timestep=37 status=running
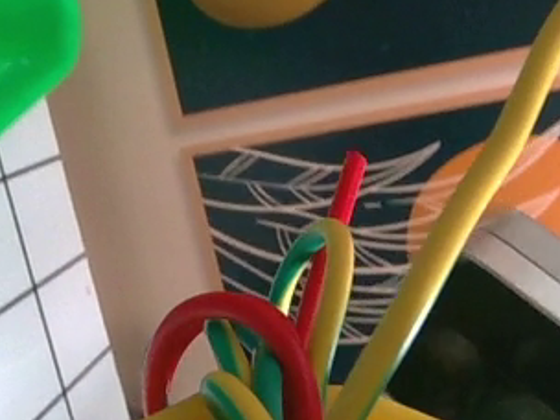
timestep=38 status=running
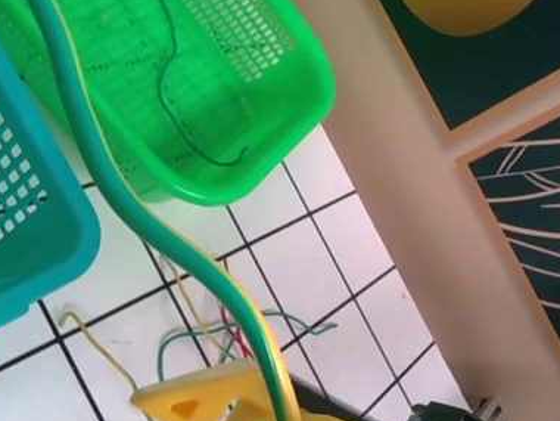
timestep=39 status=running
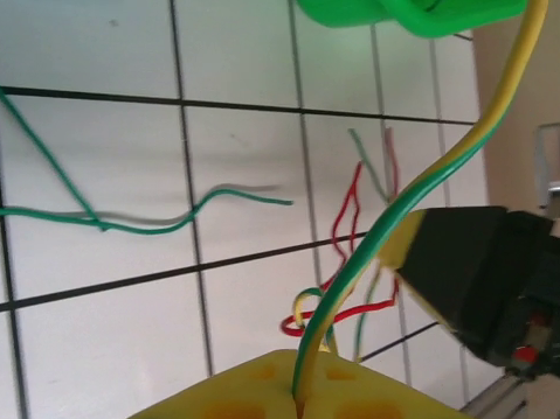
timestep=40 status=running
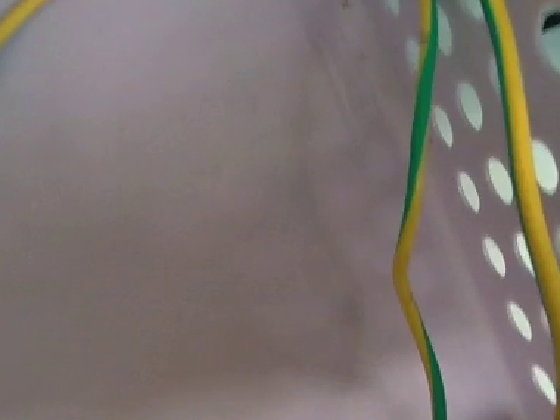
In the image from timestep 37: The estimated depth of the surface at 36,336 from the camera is 25.2 inches.
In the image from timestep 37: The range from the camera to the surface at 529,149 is 26.1 inches.
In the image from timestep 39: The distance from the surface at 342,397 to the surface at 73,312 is 7.8 inches.
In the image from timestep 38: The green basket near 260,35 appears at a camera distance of 23.3 inches.
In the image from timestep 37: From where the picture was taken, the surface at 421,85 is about 26.4 inches away.
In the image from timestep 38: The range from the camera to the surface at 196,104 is 22.5 inches.
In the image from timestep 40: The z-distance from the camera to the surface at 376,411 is 5.3 inches.
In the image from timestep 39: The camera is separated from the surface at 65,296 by 9.1 inches.
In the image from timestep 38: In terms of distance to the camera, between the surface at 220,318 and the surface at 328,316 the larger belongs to the surface at 328,316.
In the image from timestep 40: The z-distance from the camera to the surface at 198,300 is 5.4 inches.
